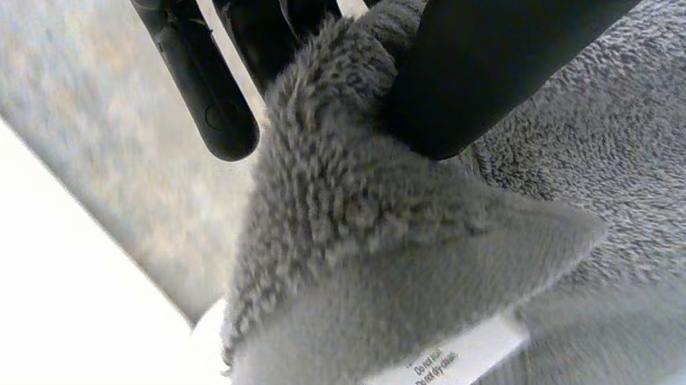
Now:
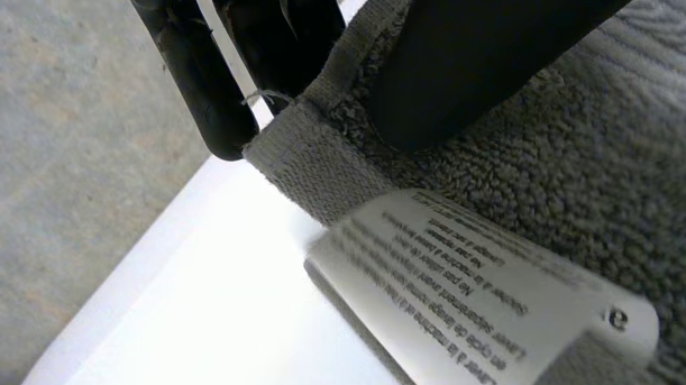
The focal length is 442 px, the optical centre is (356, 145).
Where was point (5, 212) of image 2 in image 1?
[220, 214]
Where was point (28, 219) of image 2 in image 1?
[231, 222]
